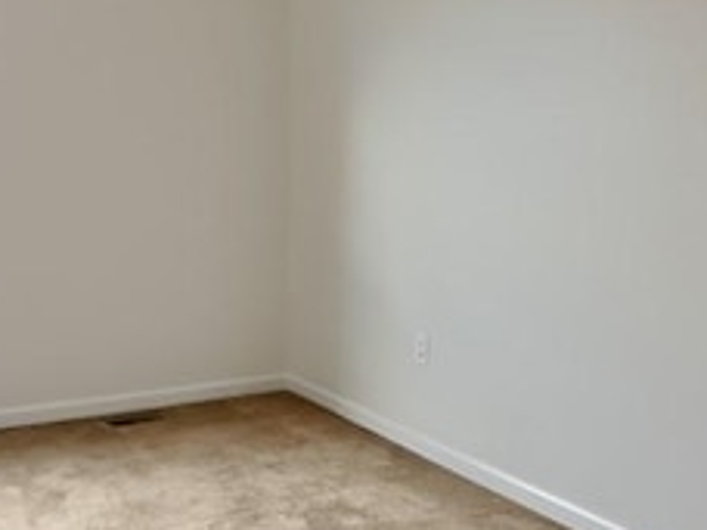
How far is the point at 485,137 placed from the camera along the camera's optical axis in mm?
3514

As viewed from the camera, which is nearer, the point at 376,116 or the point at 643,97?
the point at 643,97

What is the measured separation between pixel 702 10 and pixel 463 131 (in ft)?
3.50

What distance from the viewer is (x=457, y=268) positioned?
12.2 ft

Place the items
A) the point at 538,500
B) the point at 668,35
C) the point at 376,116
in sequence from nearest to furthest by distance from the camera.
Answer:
1. the point at 668,35
2. the point at 538,500
3. the point at 376,116

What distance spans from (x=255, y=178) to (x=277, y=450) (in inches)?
52.2

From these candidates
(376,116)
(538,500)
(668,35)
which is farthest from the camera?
(376,116)

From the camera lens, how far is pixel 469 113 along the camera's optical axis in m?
3.57

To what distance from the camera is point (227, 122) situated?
14.9 feet

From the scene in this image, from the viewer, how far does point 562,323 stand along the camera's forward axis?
329 cm

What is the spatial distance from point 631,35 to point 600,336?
3.06 feet

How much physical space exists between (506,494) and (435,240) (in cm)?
94

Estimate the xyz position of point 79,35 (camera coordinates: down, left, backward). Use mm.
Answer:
(-991, 1186, -4109)

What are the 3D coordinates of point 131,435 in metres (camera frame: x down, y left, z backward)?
(0.68, 0.91, -4.12)

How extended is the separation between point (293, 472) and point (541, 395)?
97 cm

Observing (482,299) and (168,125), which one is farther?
(168,125)

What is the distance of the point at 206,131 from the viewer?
4491 mm

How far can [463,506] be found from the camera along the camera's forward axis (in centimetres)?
347

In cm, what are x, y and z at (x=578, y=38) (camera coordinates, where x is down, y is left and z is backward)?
(-73, -72, -312)

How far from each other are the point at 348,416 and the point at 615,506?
4.82ft

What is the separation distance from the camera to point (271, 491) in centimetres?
356

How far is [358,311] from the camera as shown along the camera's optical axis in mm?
4300
